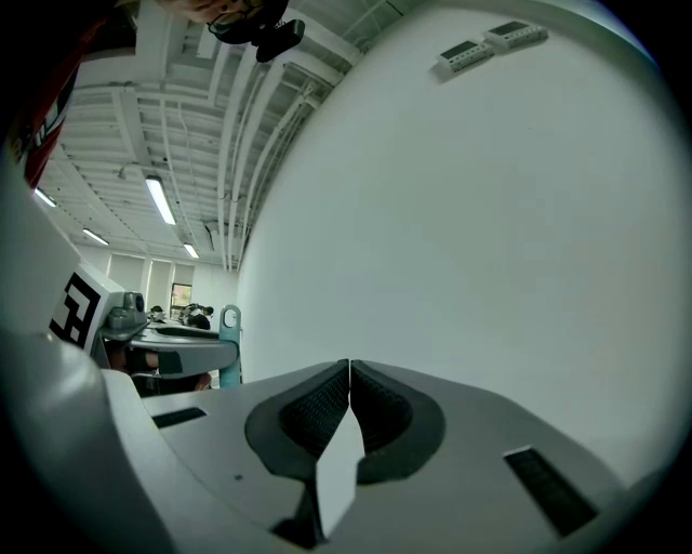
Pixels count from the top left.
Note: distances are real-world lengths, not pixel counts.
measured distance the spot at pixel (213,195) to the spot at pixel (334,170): 279 centimeters
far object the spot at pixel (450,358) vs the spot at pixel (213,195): the spot at pixel (213,195)
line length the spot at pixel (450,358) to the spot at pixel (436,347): 2 centimeters
